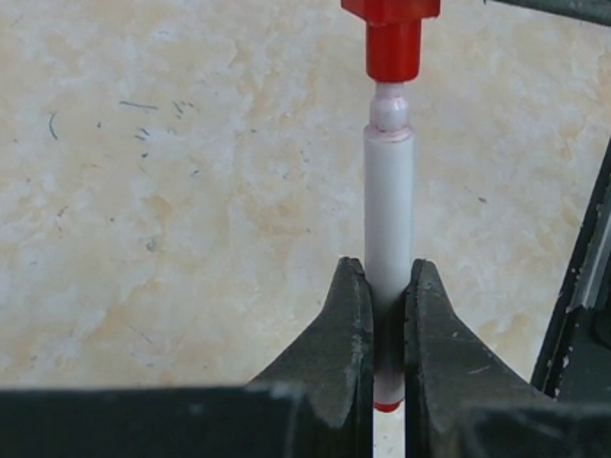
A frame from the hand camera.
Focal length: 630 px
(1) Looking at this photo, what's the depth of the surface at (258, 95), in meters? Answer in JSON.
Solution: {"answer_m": 0.471}
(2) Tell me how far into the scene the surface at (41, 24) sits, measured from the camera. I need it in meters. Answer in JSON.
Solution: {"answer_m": 0.453}
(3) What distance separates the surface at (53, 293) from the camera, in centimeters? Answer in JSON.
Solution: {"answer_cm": 38.5}
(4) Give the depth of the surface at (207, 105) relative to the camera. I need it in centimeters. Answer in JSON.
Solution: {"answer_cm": 45.7}
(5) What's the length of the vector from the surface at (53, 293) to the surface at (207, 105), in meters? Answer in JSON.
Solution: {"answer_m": 0.162}
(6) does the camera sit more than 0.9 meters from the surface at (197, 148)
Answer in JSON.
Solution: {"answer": false}
